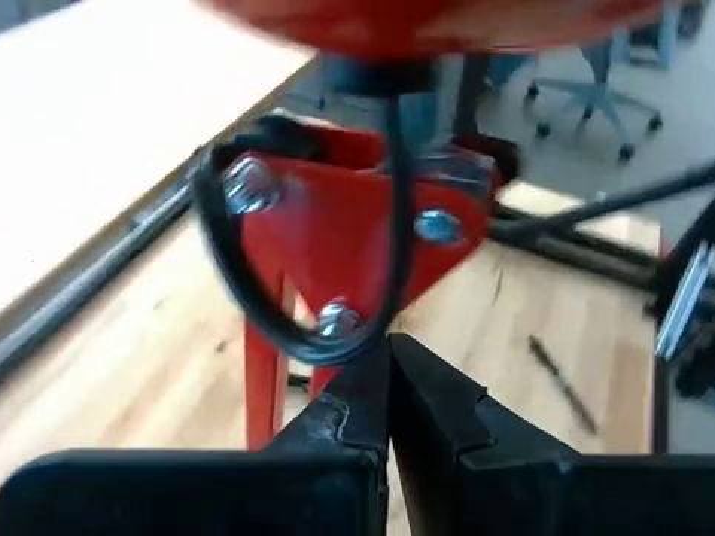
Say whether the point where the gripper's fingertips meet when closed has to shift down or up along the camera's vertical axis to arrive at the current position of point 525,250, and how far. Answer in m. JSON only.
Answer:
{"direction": "up", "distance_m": 0.047}

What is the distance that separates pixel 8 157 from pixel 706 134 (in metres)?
2.857

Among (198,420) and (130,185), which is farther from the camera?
(130,185)

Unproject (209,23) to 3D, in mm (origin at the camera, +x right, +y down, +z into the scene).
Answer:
(-406, -670, 1306)

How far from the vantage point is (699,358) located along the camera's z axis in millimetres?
741

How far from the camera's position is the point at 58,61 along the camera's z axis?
111.4cm

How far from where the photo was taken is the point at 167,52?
3.852ft

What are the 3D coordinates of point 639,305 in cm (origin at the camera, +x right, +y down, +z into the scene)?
(41.7, 5.6, 71.7)

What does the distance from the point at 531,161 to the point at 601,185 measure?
0.307 metres

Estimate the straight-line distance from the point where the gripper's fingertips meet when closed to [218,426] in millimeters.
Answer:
504

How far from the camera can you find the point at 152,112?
3.227 feet

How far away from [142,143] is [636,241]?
89.3cm

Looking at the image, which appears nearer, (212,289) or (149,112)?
(212,289)

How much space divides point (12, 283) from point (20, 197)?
0.201 metres

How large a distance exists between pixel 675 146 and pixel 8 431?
272.3 centimetres

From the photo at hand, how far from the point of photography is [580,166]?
2.166 m

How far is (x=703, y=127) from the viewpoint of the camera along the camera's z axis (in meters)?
2.442

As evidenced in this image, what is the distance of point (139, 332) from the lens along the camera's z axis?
0.632 metres

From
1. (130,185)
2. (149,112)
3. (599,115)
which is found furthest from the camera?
(599,115)

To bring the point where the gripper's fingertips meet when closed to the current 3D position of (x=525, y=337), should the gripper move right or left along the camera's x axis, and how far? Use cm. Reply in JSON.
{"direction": "right", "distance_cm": 22.2}

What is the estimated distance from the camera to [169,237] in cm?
75.3

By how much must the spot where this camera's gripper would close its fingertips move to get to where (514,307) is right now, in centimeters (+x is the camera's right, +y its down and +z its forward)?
(21.9, 3.7, 59.1)

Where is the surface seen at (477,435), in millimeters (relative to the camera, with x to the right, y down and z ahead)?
(15, 21, 61)

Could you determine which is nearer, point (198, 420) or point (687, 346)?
point (198, 420)

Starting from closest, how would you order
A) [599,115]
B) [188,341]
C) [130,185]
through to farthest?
1. [188,341]
2. [130,185]
3. [599,115]

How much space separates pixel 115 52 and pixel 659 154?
7.471 ft

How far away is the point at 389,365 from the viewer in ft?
0.284
